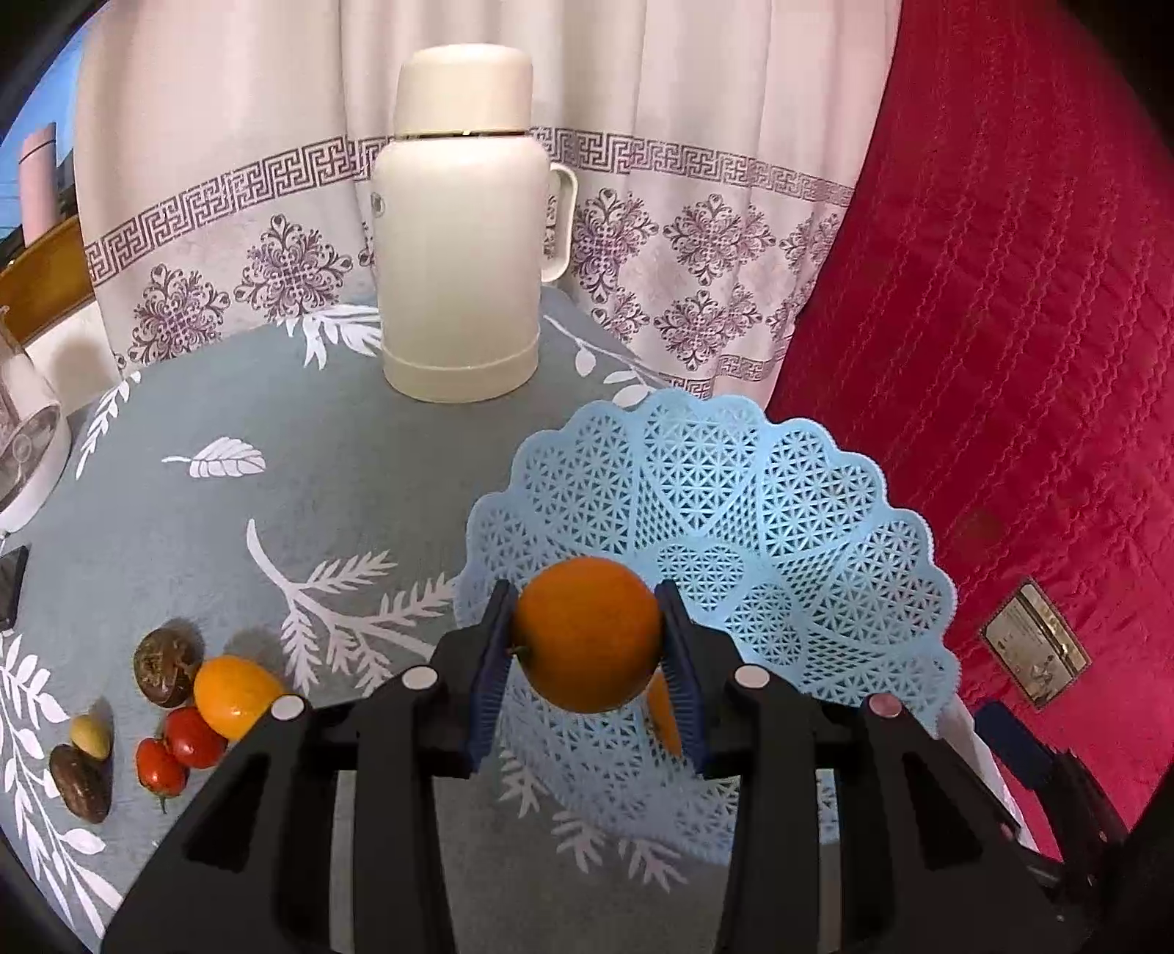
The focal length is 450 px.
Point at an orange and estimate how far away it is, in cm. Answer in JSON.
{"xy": [585, 617], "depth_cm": 9.7}
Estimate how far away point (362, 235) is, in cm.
39.2
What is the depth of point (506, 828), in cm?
13.1
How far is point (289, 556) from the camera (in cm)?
19.9
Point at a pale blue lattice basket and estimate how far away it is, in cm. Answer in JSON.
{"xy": [776, 531], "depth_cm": 23.2}
